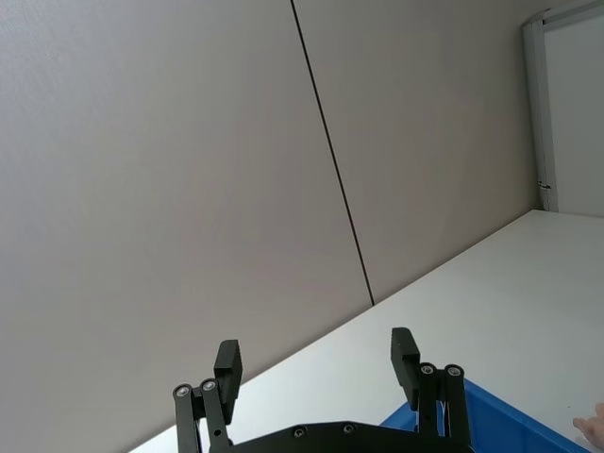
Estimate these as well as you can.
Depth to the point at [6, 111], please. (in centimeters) 35.8 centimeters.
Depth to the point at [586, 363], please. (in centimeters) 38.8 centimeters.
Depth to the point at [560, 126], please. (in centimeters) 65.8 centimeters.
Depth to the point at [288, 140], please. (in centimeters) 49.8 centimeters.
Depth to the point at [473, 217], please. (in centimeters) 68.4 centimeters.
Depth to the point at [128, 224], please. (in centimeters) 42.2 centimeters.
